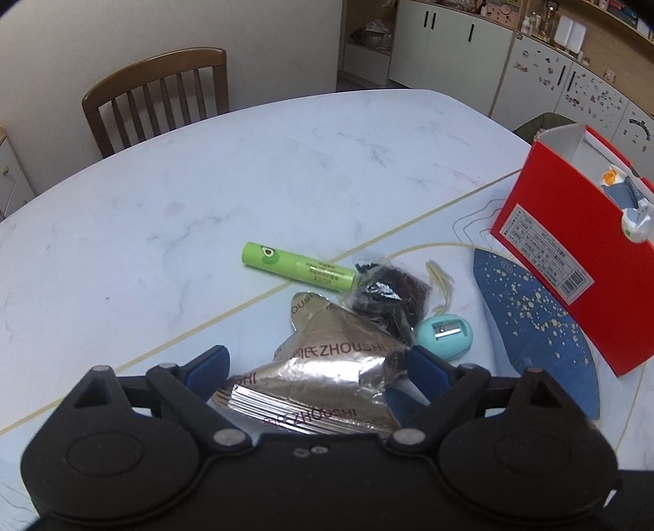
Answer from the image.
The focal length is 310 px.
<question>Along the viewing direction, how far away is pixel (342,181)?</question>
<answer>29.1 centimeters</answer>
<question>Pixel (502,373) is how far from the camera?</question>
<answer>18.1 centimeters</answer>
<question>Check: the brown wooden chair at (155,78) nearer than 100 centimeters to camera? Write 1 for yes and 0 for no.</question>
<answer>1</answer>
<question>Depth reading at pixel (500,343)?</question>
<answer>19.5 centimeters</answer>
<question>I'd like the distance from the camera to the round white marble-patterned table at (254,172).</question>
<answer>29.4 centimeters</answer>
